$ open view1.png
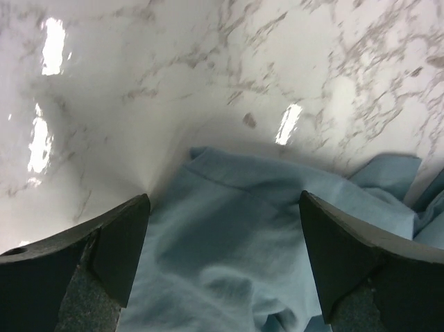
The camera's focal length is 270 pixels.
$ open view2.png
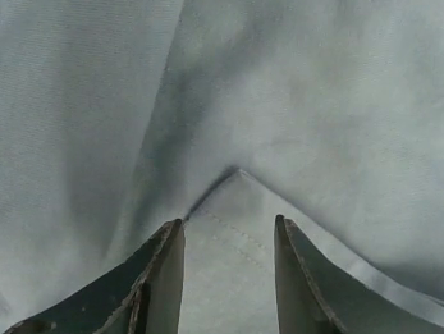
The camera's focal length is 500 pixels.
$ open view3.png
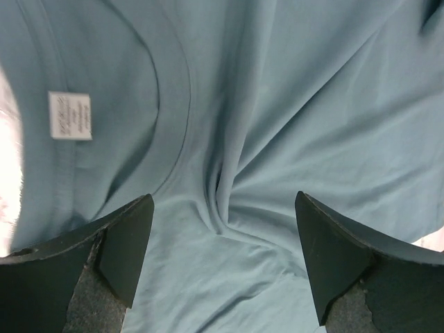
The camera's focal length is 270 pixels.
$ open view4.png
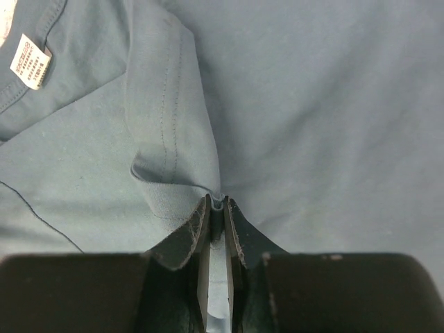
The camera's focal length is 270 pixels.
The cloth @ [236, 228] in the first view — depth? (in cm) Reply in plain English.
I'd estimate 15.7 cm.
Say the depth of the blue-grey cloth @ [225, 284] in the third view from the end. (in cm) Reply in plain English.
Maybe 17.8 cm.
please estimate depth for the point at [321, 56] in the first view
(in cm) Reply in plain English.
It's roughly 15.4 cm from the lens.
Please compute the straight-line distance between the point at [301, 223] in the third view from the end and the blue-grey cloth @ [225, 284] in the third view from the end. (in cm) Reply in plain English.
My estimate is 3.5 cm.
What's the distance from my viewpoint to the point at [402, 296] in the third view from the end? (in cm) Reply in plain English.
Roughly 19.5 cm from the viewpoint.
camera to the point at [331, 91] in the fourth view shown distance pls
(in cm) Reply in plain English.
That's 15.5 cm.
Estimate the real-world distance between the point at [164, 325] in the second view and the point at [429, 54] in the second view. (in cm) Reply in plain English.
Roughly 12.8 cm.
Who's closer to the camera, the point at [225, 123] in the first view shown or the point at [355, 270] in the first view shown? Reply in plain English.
The point at [355, 270] in the first view shown sits closer.
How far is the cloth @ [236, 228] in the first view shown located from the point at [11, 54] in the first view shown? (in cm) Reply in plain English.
I get 13.0 cm.
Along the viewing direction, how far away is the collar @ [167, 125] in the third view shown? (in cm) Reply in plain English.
Estimated at 19.2 cm.
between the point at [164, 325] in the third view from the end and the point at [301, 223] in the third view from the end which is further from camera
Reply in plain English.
The point at [301, 223] in the third view from the end is more distant.
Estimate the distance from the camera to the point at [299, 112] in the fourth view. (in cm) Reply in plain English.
Approximately 16.0 cm.
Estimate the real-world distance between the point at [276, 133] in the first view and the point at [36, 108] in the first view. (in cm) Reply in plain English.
It comes to 12.2 cm.
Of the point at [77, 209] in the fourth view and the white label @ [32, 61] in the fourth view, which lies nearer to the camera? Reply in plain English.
It's the white label @ [32, 61] in the fourth view.
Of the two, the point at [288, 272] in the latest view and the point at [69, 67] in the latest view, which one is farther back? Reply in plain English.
The point at [69, 67] in the latest view is the farther one.
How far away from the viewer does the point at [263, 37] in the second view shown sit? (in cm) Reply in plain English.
Its depth is about 15.7 cm.
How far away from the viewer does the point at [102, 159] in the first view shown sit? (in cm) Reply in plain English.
The point at [102, 159] in the first view shown sits about 13.4 cm away.
